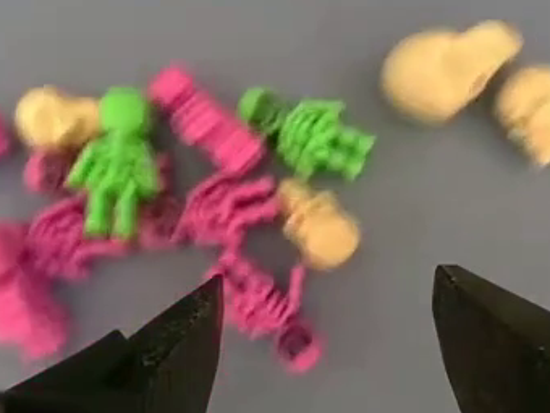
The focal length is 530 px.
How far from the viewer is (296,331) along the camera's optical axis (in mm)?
128

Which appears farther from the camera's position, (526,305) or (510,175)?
(510,175)

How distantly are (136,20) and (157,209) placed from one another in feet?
0.18

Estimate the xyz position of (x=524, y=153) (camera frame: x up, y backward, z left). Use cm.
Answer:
(1.4, -13.9, -6.6)

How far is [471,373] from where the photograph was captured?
0.09 m

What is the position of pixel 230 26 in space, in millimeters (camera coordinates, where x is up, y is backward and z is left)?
(49, -141, 12)

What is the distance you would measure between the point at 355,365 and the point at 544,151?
0.236 feet

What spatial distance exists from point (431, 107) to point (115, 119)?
76 millimetres

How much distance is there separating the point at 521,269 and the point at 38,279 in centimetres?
12.2

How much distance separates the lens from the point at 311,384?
134mm

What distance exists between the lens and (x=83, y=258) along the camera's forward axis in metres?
0.13

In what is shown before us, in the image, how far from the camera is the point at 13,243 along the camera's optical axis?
122mm

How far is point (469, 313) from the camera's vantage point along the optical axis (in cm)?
9.0

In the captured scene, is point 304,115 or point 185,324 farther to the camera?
point 304,115

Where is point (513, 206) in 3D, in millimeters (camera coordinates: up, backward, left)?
(0, -138, -62)

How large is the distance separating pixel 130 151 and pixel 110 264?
0.03 meters

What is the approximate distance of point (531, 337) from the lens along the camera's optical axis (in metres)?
0.07

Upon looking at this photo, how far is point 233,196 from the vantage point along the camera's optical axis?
0.420 ft

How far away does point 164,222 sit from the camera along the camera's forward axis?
5.02 inches

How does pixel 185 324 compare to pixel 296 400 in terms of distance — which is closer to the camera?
pixel 185 324

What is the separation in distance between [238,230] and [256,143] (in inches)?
0.88
